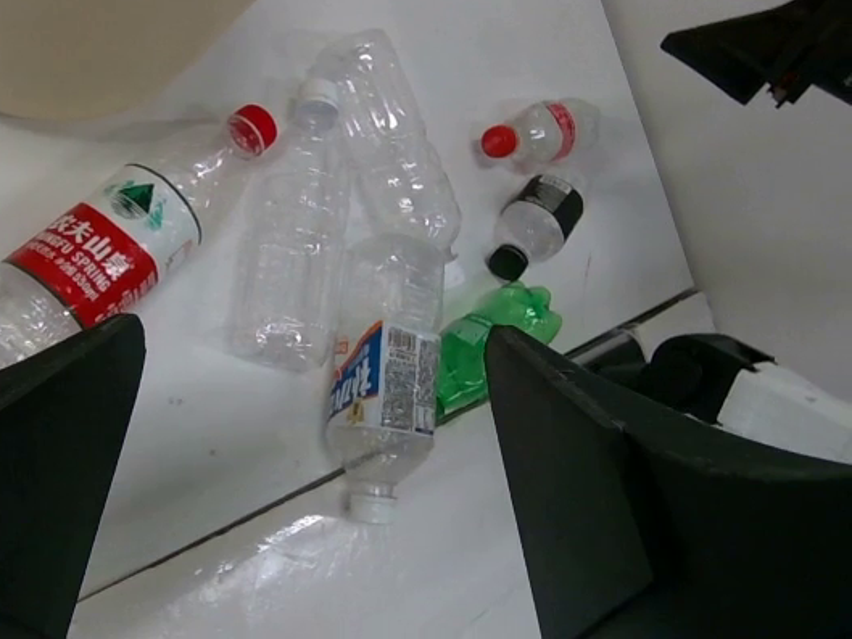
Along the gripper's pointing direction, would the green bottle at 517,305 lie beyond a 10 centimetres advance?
Yes.
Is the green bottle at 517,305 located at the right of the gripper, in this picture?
Yes.
